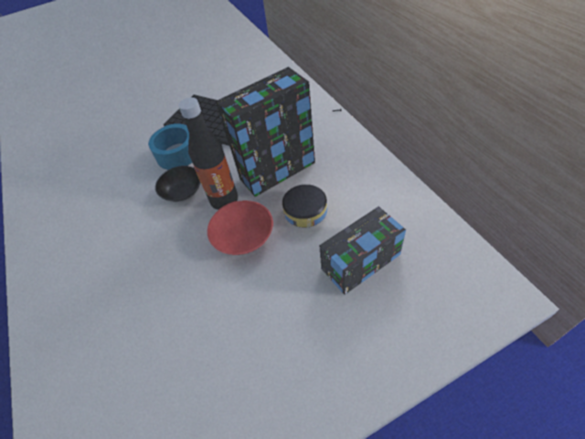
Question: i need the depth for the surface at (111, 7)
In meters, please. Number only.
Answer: 1.420

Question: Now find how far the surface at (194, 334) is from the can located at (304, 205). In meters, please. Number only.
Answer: 0.292

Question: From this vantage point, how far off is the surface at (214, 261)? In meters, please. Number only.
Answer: 0.691

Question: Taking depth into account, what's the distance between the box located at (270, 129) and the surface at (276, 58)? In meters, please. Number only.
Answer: 0.508

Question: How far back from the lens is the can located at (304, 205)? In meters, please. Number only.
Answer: 0.703

